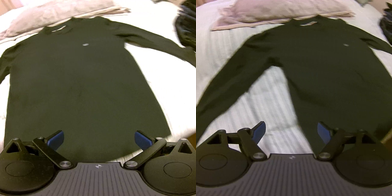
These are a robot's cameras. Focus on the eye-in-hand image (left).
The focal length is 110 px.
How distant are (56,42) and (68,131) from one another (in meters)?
0.382

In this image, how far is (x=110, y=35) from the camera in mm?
442

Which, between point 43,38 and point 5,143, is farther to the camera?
point 43,38

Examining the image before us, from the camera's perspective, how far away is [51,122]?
12.23 inches

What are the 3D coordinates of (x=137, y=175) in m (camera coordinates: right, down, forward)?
(0.020, 0.039, 0.044)

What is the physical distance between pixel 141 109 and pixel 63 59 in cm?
32.6

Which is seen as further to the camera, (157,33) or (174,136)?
(157,33)

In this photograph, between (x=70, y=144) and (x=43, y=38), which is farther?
(x=43, y=38)

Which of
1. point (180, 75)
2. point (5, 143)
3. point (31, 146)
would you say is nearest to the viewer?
point (31, 146)

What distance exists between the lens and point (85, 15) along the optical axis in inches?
18.38

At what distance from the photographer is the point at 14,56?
39.9 cm

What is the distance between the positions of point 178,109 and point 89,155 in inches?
13.16

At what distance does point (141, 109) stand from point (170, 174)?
29.7cm

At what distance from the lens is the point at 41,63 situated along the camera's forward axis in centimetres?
38.1

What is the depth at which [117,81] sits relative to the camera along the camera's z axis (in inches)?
14.03

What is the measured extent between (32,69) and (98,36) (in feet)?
1.007

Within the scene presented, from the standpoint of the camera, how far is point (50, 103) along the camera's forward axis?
1.088 ft

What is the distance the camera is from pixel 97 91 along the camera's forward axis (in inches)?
13.58

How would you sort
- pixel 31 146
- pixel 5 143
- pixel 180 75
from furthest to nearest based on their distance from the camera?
pixel 180 75 > pixel 5 143 > pixel 31 146

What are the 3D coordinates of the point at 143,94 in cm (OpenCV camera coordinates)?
(14.6, -1.2, 33.9)

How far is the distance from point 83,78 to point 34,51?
0.280 metres

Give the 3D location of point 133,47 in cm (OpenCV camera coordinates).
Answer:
(14.6, -21.1, 41.7)

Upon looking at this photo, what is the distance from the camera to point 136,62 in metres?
0.385
